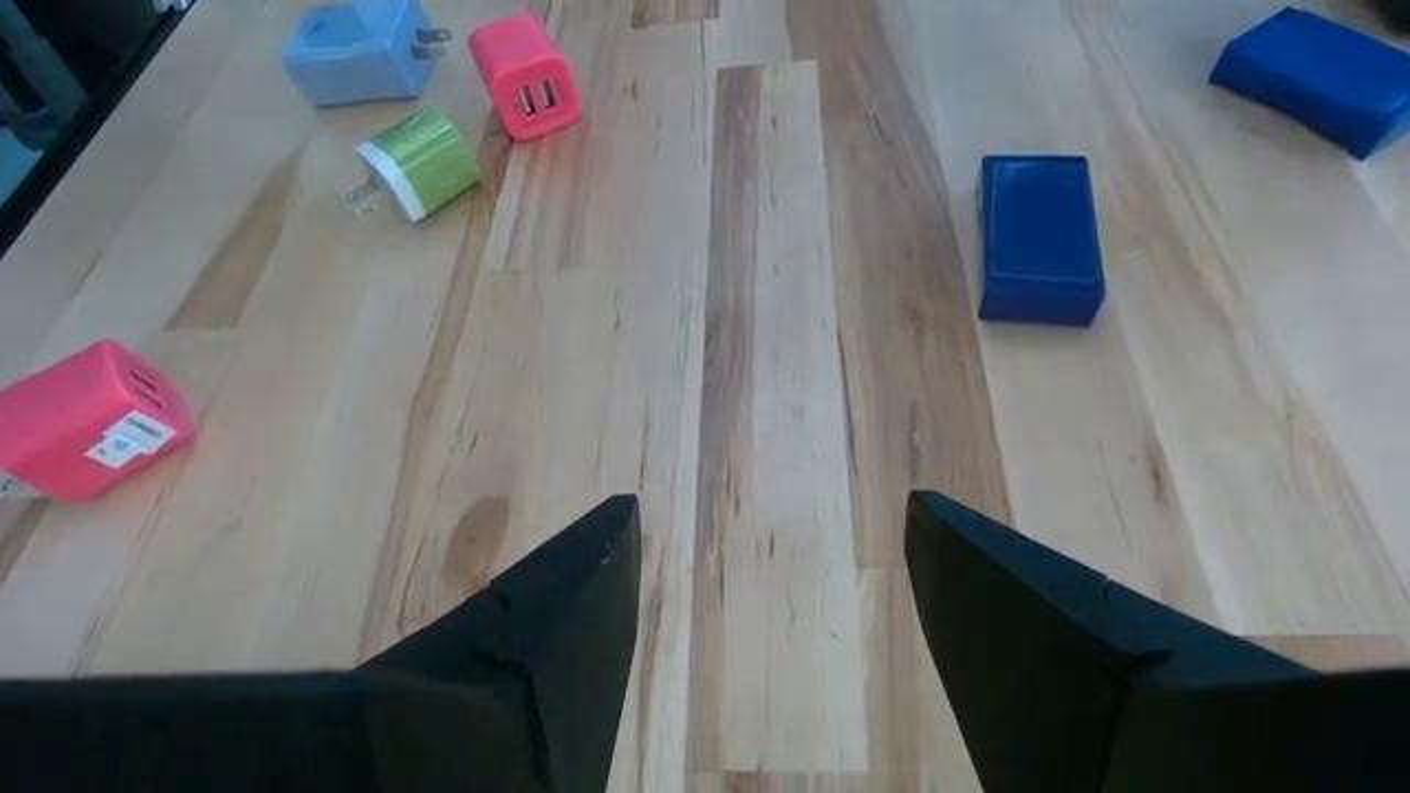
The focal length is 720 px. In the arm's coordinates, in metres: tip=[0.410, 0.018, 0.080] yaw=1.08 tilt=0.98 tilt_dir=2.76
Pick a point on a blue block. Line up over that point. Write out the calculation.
Blue block: pixel (1309, 67)
Going straight down, the gripper lands at: (813, 672)
Error right in the picture ≈ 0.191 m
Error up in the picture ≈ 0.195 m
Picture right, in the arm's axes = (cos(yaw), sin(yaw)) = (cos(1.08), sin(1.08)) = (0.471, 0.882)
Picture up, in the arm's axes = (-sin(yaw), cos(yaw)) = (-0.882, 0.471)
Move = error right × picture right + error up × picture up = 0.191 × (0.471, 0.882) + 0.195 × (-0.882, 0.471) = (-0.082, 0.260) m
Goal = tip + move = (0.410, 0.018) + (-0.082, 0.260) = (0.328, 0.278) m
Distance to move = √((-0.082)² + 0.260²) = 0.273 m
Lined up before the move (within 0.02 m)? 0.273 ≥ 0.02, so no
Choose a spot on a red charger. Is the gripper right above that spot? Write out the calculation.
Red charger: pixel (521, 64)
Going straight down, the gripper lands at: (813, 672)
Error right in the picture ≈ -0.097 m
Error up in the picture ≈ 0.226 m
Picture right, in the arm's axes = (cos(yaw), sin(yaw)) = (cos(1.08), sin(1.08)) = (0.471, 0.882)
Picture up, in the arm's axes = (-sin(yaw), cos(yaw)) = (-0.882, 0.471)
Move = error right × picture right + error up × picture up = -0.097 × (0.471, 0.882) + 0.226 × (-0.882, 0.471) = (-0.245, 0.021) m
Goal = tip + move = (0.410, 0.018) + (-0.245, 0.021) = (0.165, 0.039) m
Distance to move = √((-0.245)² + 0.021²) = 0.246 m
Lined up (within 0.02 m)? 0.246 ≥ 0.02, so no
